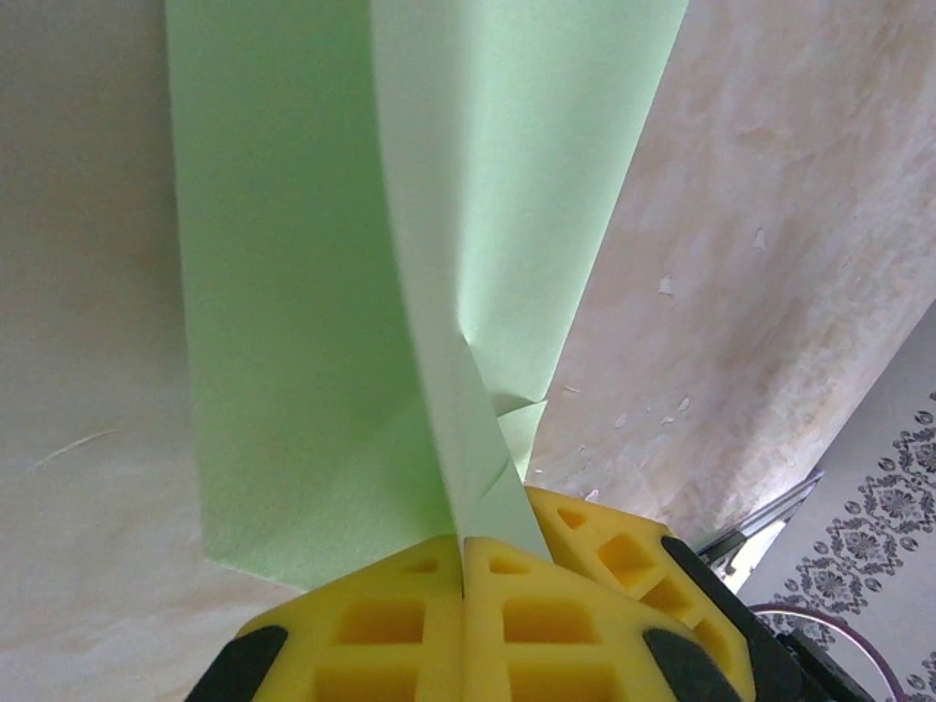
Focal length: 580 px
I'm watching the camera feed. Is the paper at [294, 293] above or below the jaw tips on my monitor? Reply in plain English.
The paper at [294, 293] appears above the jaw tips in the photo.
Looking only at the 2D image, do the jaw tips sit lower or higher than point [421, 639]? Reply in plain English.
The jaw tips are higher in the 2D image.
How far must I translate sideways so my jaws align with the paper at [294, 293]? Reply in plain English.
It comes to 26 millimeters to the left.
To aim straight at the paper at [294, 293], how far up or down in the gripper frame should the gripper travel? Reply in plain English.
Go 42 millimeters up.
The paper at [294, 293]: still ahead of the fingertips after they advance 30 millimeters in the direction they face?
no
